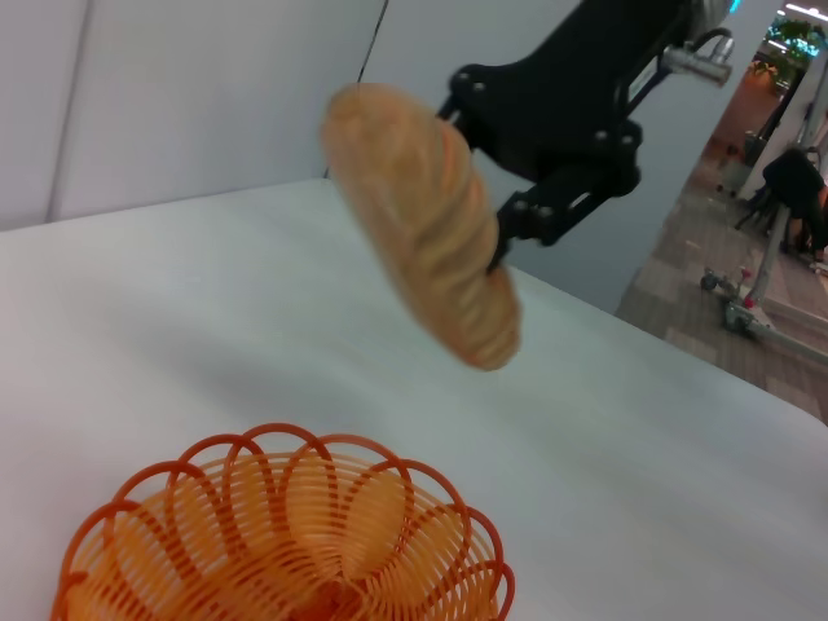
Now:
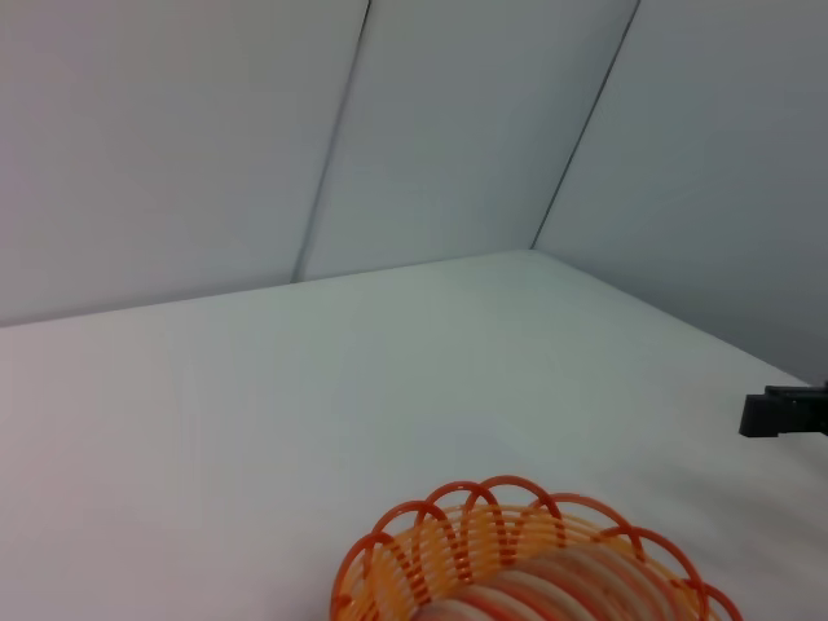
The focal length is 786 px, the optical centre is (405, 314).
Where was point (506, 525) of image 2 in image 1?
[274, 472]
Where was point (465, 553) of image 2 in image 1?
[228, 506]
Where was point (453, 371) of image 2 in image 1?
[235, 312]
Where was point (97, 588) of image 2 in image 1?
out of view
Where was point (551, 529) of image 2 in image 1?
[322, 470]
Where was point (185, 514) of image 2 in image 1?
out of view
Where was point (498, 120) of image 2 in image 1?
[277, 41]
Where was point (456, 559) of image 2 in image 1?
[218, 514]
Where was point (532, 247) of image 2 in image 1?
[325, 176]
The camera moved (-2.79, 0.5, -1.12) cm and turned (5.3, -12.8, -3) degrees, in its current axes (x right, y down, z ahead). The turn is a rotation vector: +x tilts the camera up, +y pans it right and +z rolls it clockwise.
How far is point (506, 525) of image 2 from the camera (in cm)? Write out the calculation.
Match in image 1: (274, 472)
Lens distortion: small
With the camera's turn undone = (274, 472) rotated by (-5.3, 12.8, 3) degrees = (440, 544)
Disparity in x = 440 - 506 = -66 px
Pixels from centre = 440 - 405 = 35 px
Depth = (focal length · move right - pixels from centre · move ahead) / disparity = (786 · (-2.79) - 35 · (-1.12)) / (-66) = (-2192.94 - (-39.2)) / (-66) = -2153.74 / (-66) = 32.6 cm
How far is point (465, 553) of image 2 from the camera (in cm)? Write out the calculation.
Match in image 1: (228, 506)
Lens distortion: small
With the camera's turn undone = (228, 506) rotated by (-5.3, 12.8, 3) degrees = (393, 574)
Disparity in x = 393 - 465 = -72 px
Pixels from centre = 393 - 405 = -12 px
Depth = (focal length · move right - pixels from centre · move ahead) / disparity = (786 · (-2.79) - (-12) · (-1.12)) / (-72) = (-2192.94 - 13.44) / (-72) = -2206.38 / (-72) = 30.6 cm
